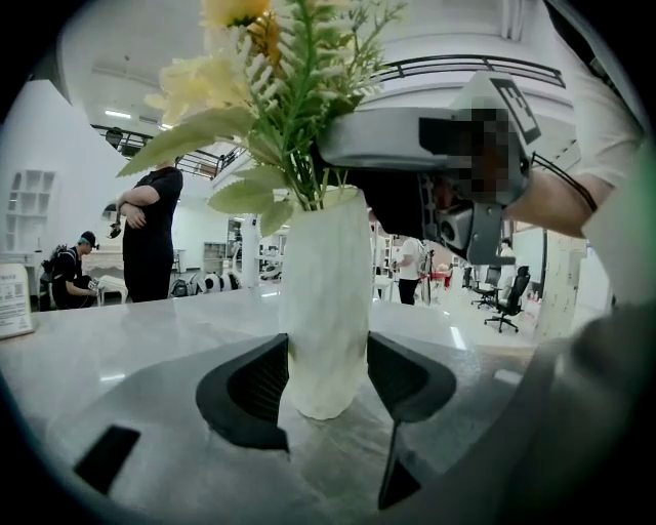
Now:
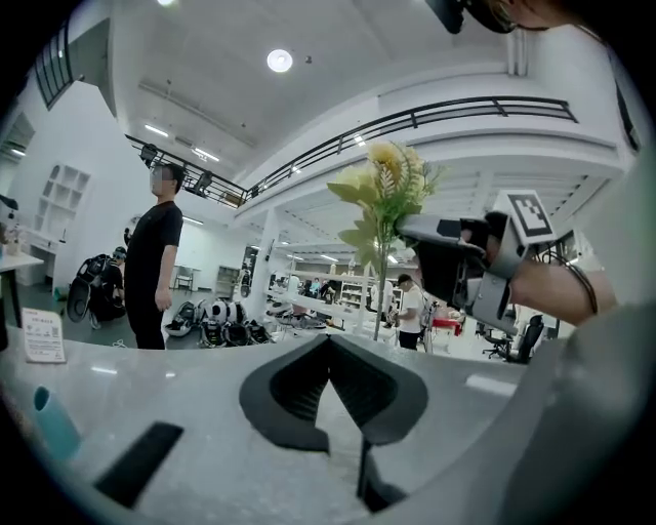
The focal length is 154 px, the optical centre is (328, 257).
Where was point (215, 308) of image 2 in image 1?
[208, 281]
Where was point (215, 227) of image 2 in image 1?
[194, 202]
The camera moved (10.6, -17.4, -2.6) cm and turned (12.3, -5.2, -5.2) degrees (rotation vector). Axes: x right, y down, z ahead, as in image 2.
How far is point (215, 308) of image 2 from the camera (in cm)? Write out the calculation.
Same point in image 1: (208, 281)
Lens distortion: too large to triangulate
Depth ≈ 230.9 cm
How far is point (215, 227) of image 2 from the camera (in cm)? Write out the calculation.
Same point in image 1: (194, 202)
Lens distortion: too large to triangulate
Depth ≈ 472.6 cm
